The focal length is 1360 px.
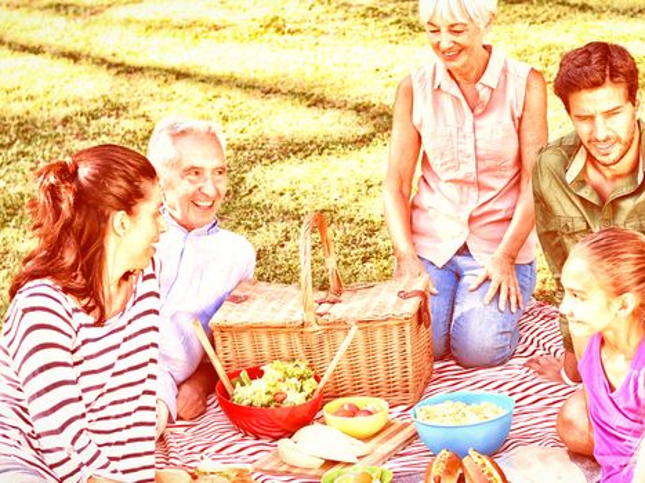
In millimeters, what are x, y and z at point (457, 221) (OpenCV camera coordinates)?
(572, -85, 5726)

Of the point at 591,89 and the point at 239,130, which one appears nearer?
the point at 591,89

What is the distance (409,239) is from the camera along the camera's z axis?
567cm

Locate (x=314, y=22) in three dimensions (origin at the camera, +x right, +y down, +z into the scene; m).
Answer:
(-0.07, -2.02, 12.63)

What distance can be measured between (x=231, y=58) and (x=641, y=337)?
8.72 meters

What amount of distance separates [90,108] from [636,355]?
801 centimetres

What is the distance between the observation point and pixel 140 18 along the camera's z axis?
44.1ft

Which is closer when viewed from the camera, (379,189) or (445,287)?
(445,287)

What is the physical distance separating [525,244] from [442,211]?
0.38m

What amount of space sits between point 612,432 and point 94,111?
25.6ft

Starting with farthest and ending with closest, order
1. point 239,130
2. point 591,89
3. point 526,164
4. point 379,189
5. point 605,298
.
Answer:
point 239,130 > point 379,189 > point 526,164 > point 591,89 > point 605,298

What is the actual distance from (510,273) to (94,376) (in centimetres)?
193

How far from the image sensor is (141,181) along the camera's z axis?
4.21 m

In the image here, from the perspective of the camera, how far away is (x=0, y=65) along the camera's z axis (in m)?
12.5

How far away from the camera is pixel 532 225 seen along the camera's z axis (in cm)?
546

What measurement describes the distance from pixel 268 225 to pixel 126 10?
6128mm

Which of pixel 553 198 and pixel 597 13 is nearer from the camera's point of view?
pixel 553 198

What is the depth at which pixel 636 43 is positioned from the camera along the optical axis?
1134 centimetres

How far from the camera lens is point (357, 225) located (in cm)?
811

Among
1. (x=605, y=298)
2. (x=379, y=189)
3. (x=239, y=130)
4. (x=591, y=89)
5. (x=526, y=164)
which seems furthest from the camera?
(x=239, y=130)

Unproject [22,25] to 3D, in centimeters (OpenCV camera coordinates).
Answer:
(-291, -211, 1355)

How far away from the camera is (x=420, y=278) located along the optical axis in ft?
17.6

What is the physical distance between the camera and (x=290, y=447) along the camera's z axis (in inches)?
183
